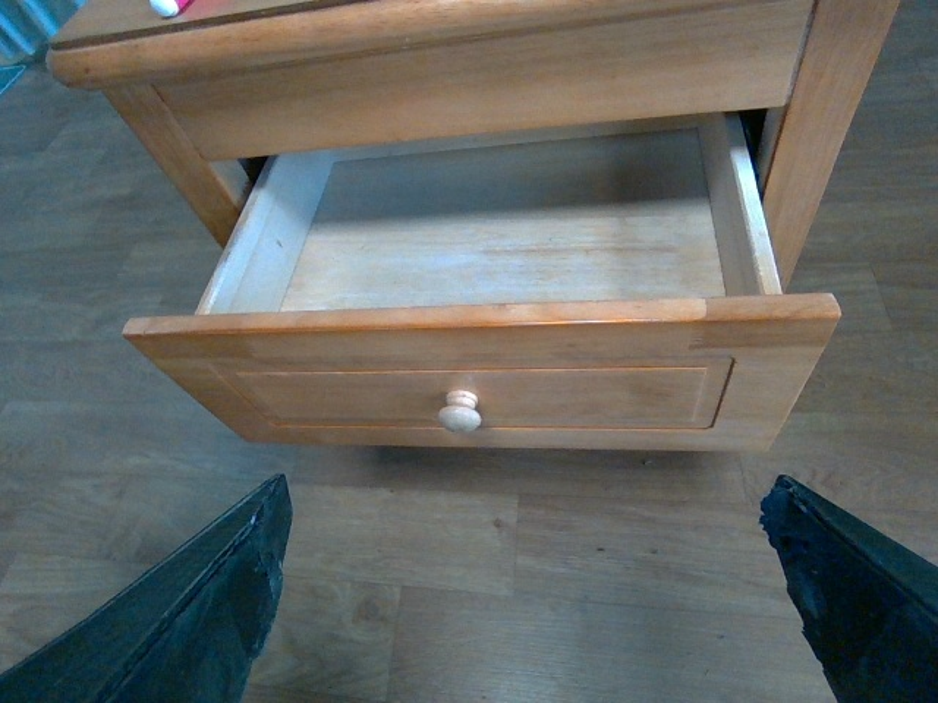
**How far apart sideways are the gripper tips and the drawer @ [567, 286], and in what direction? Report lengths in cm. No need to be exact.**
6 cm to the right.

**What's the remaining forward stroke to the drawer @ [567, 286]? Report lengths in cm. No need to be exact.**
~31 cm.

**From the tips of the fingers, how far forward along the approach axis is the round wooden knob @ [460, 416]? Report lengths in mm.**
~205 mm.

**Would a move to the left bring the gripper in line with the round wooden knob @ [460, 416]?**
Yes.

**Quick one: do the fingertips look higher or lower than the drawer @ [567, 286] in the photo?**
Lower.

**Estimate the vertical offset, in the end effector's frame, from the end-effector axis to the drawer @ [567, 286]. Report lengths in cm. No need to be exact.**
9 cm down.

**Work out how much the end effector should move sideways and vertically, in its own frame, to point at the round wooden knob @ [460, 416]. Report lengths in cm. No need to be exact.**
1 cm to the left, 13 cm down.

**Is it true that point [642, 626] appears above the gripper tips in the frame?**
No.

